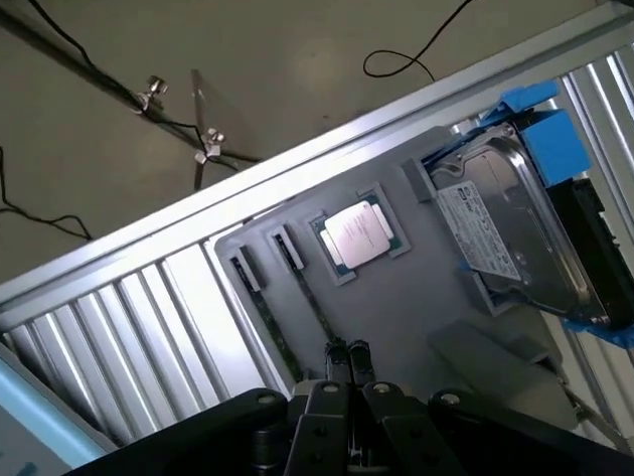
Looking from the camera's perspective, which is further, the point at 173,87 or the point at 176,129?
the point at 173,87

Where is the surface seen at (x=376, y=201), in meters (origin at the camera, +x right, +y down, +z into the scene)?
(0.045, -0.027, 0.299)

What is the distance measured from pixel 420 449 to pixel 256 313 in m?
0.245

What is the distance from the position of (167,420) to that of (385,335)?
0.192 meters

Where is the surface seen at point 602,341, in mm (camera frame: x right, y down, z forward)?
(233, 85, 321)

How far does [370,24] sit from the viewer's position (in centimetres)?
116.8

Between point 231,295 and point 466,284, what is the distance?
18.4cm

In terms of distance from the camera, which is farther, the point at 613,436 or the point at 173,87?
the point at 173,87

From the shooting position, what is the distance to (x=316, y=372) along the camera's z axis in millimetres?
310

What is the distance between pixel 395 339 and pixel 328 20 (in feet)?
3.680

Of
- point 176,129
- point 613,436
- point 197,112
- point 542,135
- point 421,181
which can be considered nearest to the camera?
point 542,135

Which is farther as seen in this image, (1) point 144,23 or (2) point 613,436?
(1) point 144,23

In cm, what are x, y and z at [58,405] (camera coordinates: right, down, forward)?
(-19.2, 12.4, 28.9)

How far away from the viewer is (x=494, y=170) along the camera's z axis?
0.607 feet

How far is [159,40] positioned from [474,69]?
44.47 inches

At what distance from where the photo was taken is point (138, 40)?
116.6 cm

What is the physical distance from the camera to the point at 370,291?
30.9 cm

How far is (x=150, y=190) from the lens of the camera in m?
1.162

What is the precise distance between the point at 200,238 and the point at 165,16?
3.710ft

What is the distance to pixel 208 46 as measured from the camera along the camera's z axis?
116.6 cm

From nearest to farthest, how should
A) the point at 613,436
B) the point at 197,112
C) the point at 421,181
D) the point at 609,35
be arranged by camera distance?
the point at 613,436, the point at 421,181, the point at 609,35, the point at 197,112

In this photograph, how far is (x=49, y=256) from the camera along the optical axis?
116.0cm

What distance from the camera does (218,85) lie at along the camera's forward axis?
116.5cm
